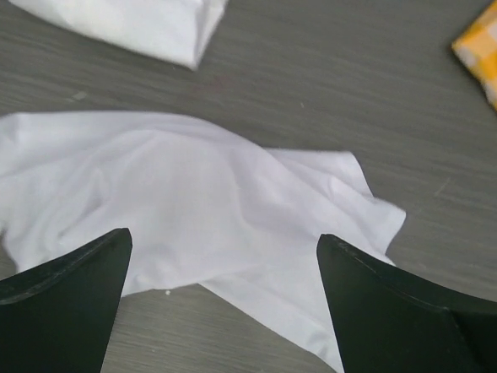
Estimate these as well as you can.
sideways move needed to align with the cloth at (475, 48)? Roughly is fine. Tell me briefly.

From here, 28 cm right.

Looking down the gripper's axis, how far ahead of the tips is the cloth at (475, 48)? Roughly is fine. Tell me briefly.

29 cm from the fingertips.

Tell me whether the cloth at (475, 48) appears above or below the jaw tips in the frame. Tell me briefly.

In the frame, the cloth at (475, 48) is above the jaw tips.

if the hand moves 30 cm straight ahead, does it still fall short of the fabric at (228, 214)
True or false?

False

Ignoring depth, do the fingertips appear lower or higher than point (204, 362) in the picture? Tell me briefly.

The fingertips are higher in the picture.

